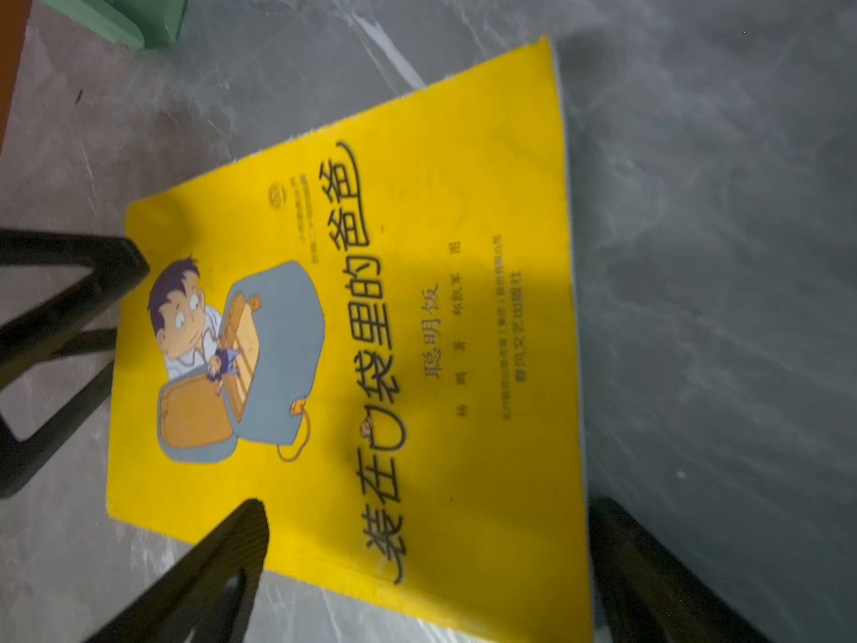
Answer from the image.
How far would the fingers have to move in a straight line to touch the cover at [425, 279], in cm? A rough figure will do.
6 cm
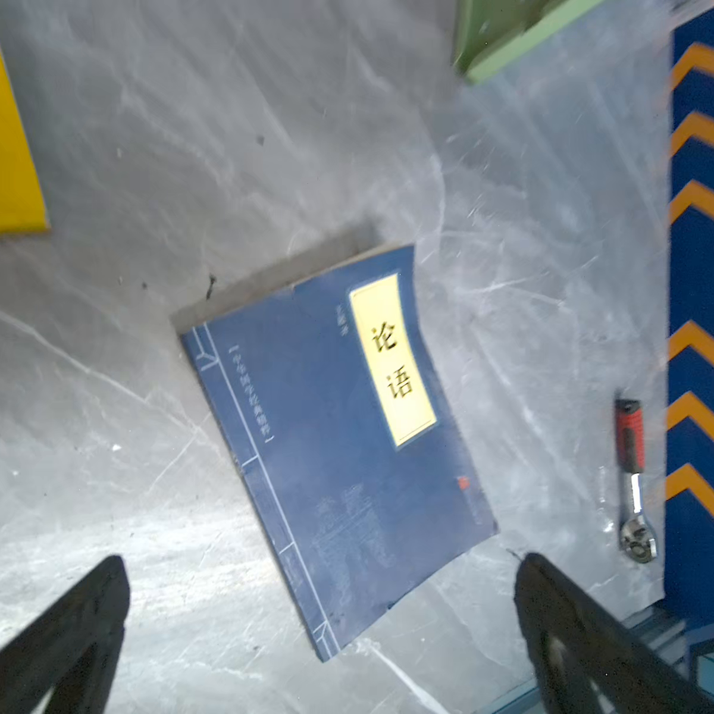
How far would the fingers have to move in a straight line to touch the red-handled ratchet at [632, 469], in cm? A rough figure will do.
43 cm
